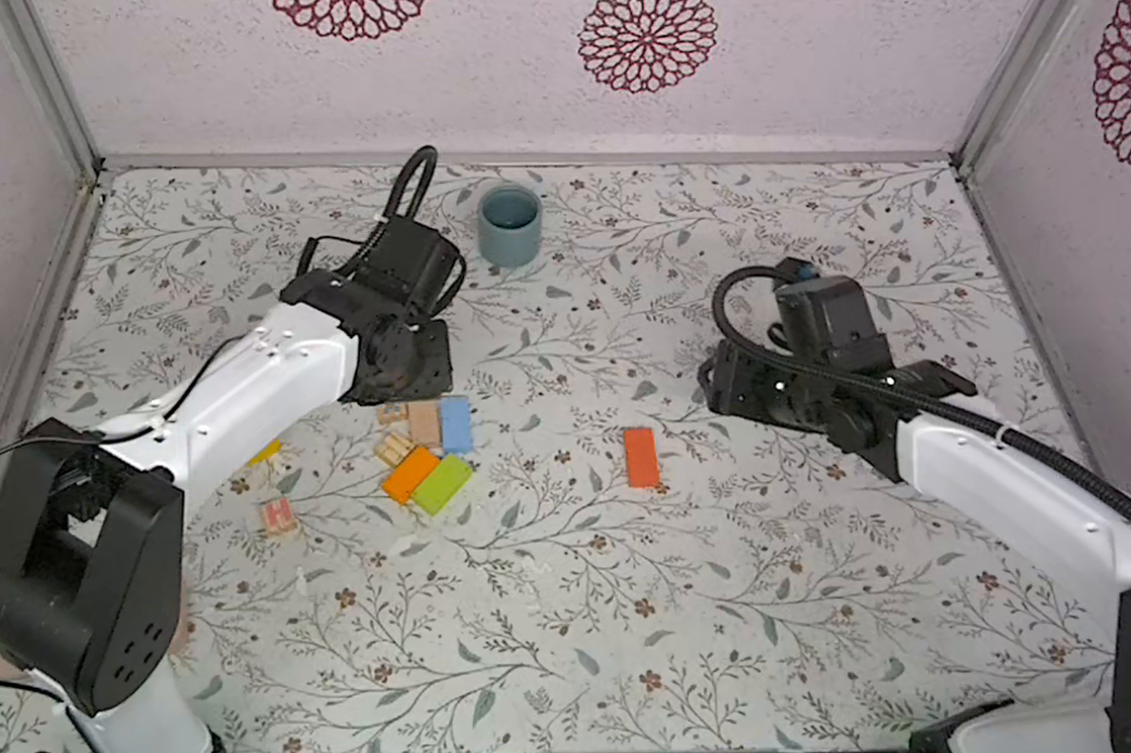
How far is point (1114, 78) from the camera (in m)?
1.018
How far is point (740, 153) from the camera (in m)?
1.286
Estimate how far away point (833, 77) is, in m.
1.193
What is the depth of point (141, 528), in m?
0.453
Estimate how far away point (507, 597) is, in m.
0.875
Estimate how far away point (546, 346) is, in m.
1.062
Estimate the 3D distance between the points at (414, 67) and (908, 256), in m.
0.652
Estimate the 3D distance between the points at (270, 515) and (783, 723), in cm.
50.3
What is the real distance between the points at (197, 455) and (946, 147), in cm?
113.0
